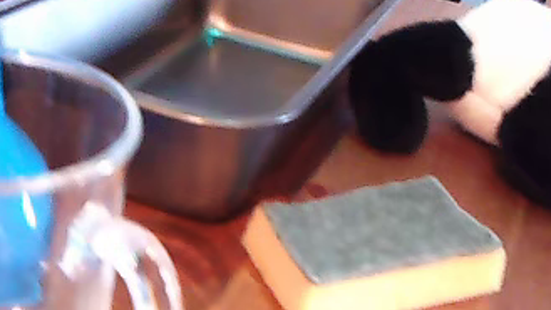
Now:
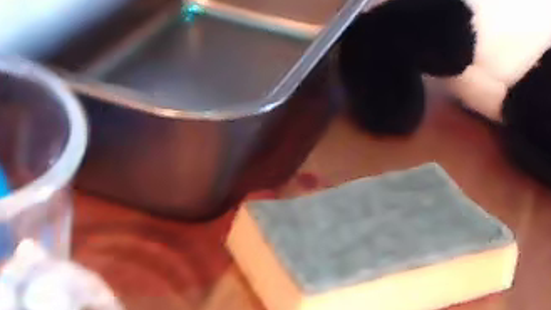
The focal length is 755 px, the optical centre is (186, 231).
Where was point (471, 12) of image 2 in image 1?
[470, 43]
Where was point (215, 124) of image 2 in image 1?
[236, 132]
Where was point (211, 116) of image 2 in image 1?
[233, 124]
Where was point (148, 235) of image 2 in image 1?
[171, 232]
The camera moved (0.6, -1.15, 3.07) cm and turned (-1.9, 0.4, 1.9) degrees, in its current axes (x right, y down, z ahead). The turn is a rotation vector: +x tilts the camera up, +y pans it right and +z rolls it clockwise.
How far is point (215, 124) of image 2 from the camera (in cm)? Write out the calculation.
Same point in image 1: (236, 132)
Lens distortion: small
Corrected for the turn = (236, 132) rotated by (1.9, -0.4, -1.9) degrees = (227, 105)
Disparity in y = 105 - 124 = -19 px
Pixels from centre = 105 - 231 = -126 px
Depth = (focal length × move down - pixels from centre × move ahead) / disparity = (755 × (-1.15) - (-126) × 3.07) / (-19) = (-868.25 - (-386.82)) / (-19) = -481.43 / (-19) = 25.3 cm
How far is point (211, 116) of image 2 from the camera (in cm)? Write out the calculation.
Same point in image 1: (233, 124)
Lens distortion: small
Corrected for the turn = (233, 124) rotated by (1.9, -0.4, -1.9) degrees = (224, 97)
Disparity in y = 97 - 116 = -19 px
Pixels from centre = 97 - 231 = -134 px
Depth = (focal length × move down - pixels from centre × move ahead) / disparity = (755 × (-1.15) - (-134) × 3.07) / (-19) = (-868.25 - (-411.38)) / (-19) = -456.87 / (-19) = 24.0 cm
